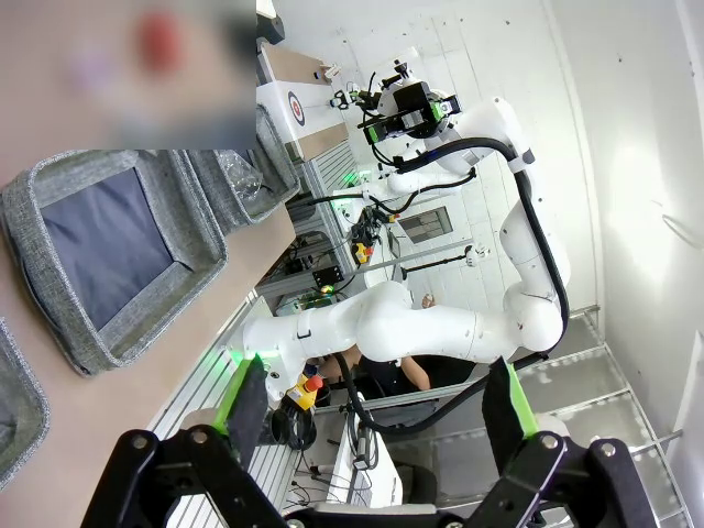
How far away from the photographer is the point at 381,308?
807 millimetres

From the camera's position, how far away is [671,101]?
1694mm

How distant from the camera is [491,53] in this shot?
9.298 feet

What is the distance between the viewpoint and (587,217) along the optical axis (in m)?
3.29

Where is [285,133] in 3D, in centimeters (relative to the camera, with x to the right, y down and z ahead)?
(-32.0, -60.7, 170.2)

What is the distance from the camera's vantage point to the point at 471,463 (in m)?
2.77

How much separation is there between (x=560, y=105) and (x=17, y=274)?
3658mm

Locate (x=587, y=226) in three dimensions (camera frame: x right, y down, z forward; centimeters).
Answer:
(217.5, -40.8, 332.2)

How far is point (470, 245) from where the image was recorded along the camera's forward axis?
3206mm

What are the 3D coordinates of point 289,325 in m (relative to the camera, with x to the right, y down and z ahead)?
(-0.153, 0.127, 0.900)

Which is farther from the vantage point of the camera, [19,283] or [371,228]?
[371,228]

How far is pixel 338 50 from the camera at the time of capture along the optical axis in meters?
2.93

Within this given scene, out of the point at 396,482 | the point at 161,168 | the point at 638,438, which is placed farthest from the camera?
the point at 638,438

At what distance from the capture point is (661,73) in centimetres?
168.6

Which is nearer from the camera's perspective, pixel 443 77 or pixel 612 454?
pixel 612 454

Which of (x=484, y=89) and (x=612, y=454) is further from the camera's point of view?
(x=484, y=89)

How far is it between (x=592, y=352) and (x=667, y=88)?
8.007ft

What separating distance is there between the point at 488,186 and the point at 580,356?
1.78 metres

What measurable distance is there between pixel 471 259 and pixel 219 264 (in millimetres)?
3061

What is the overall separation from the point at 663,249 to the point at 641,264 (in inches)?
14.92

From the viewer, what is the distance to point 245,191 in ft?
2.67

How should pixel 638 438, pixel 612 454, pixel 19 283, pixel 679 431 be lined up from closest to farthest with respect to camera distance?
pixel 612 454 < pixel 19 283 < pixel 679 431 < pixel 638 438

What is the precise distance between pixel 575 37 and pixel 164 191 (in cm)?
333.6
